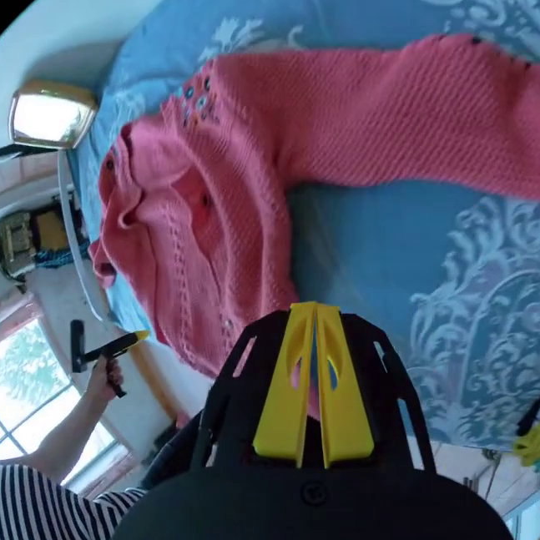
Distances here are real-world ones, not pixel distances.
Input: Length of the straight line joining pixel (489, 264) and pixel (490, 262)?
Output: It's about 0.002m.
Input: Is distance camera to pixel (156, 445) smaller than 7m? (yes/no)
Output: Yes.
Input: How far from the camera would you say pixel (139, 313) is?
Output: I'd say 0.659m.
Input: What distance separates pixel (490, 262) from the camera?
Output: 0.151m, roughly.
